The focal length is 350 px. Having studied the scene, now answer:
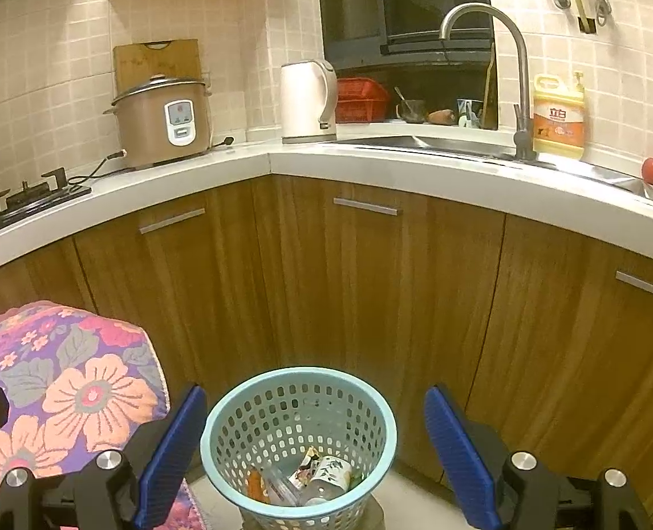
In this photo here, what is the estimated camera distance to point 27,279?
17.60 inches

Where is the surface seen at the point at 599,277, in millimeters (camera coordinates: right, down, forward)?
(362, 5, 362)

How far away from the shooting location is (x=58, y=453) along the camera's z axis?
16.5 centimetres

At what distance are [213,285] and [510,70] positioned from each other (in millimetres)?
993

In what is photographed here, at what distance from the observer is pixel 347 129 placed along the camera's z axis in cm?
113.6

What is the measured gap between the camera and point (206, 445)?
41.1 cm

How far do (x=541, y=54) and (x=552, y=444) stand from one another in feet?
3.123

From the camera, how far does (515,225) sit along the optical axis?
0.438 m

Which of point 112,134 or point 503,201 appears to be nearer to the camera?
point 503,201

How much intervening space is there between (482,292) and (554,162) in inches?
19.52

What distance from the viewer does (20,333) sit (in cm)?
30.8

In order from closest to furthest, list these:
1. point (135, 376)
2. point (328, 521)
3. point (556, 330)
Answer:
point (135, 376), point (328, 521), point (556, 330)

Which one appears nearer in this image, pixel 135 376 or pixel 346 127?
pixel 135 376

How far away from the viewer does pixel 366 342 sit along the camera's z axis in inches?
29.68

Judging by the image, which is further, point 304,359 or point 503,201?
point 304,359

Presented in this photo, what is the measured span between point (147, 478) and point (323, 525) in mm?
460

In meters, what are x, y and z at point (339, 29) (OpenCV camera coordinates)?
(0.060, -1.011, 1.252)

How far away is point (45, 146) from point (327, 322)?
3.374 feet

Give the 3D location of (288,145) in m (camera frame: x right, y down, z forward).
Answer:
(-0.095, -0.311, 0.872)

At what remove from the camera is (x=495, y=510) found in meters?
0.057

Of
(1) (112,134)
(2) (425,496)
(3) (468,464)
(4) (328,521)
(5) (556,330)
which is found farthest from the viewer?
(1) (112,134)

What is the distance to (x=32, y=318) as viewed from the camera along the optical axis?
0.339 meters

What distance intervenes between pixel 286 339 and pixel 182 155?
1.919 ft
